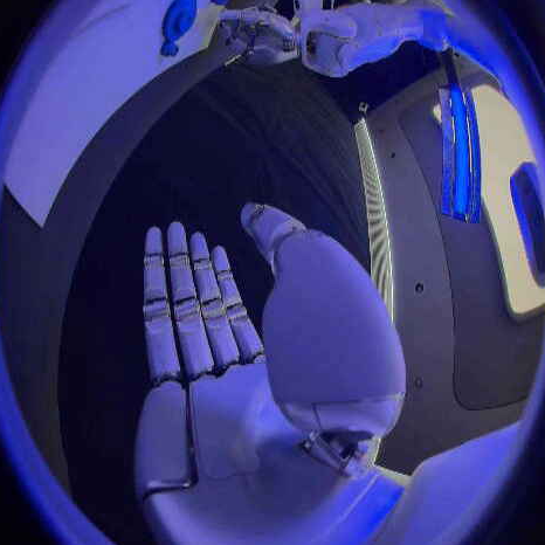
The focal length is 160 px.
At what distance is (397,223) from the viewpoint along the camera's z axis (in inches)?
48.09

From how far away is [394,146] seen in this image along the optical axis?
130.0 centimetres

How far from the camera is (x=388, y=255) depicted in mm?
1230

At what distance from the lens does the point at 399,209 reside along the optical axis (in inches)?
47.79

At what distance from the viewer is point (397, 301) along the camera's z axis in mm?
1099

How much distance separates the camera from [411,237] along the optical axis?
3.573 ft

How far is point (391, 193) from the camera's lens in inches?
51.40

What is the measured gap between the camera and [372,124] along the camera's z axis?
1593mm

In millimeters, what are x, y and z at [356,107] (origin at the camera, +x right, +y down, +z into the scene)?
(1249, -1953, 1650)

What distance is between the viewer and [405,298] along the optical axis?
104.8 centimetres
